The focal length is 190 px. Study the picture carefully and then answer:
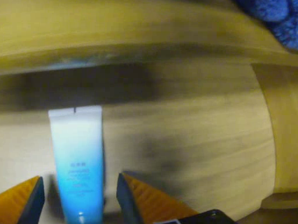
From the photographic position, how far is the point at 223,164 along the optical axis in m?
0.199

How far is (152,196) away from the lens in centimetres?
11.2

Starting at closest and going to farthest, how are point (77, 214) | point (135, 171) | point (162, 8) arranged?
point (162, 8), point (77, 214), point (135, 171)

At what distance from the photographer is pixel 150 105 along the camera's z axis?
0.197m

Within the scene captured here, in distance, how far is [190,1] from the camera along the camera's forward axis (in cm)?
9.5

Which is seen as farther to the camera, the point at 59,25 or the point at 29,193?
the point at 29,193

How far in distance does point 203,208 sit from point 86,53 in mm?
201

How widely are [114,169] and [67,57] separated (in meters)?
0.132

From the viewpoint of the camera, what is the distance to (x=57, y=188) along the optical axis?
148mm

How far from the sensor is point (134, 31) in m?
0.073

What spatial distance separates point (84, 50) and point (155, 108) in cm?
13.6

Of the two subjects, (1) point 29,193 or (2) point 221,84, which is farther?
(2) point 221,84

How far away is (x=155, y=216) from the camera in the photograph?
0.288 ft

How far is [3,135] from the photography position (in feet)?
0.471

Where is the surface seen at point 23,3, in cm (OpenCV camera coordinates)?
(-5.8, -6.6, 6.7)

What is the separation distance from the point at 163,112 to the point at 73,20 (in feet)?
0.477

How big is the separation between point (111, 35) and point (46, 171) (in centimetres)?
14.9

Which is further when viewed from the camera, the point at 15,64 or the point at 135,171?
the point at 135,171

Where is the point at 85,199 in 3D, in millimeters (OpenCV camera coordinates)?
(-42, 77, 124)

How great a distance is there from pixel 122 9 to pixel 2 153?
0.174m

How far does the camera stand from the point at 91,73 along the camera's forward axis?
0.191 m

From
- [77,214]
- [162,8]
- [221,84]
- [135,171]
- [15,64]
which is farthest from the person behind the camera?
[221,84]

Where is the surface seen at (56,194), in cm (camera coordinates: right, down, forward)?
(-7.9, 8.9, 14.6)
